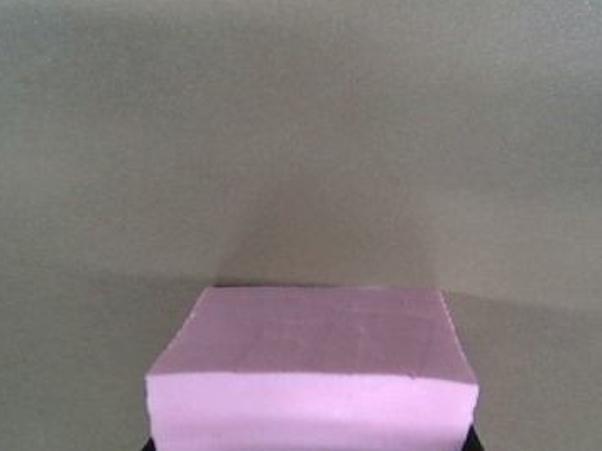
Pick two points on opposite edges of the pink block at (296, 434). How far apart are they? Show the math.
Actual span ~ 5.9 cm
Edges: (153, 434), (465, 434)
Span in the image = 465 - 153 = 312 px
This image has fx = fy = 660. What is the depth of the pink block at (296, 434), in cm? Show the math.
Distance = focal length * actual span / span in the image = 660 * 5.9 / 312 = 12.5 cm
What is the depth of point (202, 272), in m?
0.175
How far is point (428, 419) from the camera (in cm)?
12.1
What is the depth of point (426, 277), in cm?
17.5
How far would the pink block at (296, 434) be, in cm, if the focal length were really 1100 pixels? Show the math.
Distance = focal length * actual span / span in the image = 1100 * 5.9 / 312 = 20.8 cm
